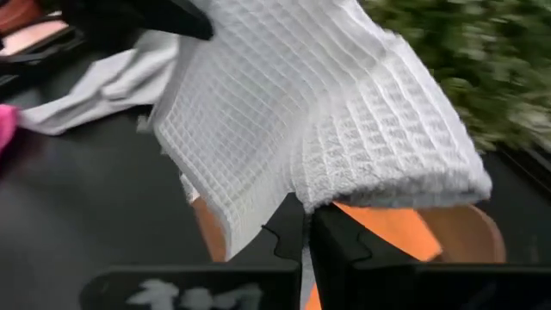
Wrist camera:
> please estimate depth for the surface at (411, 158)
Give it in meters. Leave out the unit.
0.089
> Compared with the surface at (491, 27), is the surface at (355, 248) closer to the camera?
yes
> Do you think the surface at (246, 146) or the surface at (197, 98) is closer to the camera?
surface at (246, 146)
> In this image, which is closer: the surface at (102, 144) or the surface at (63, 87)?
surface at (102, 144)
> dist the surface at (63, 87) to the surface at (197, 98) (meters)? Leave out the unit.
0.438
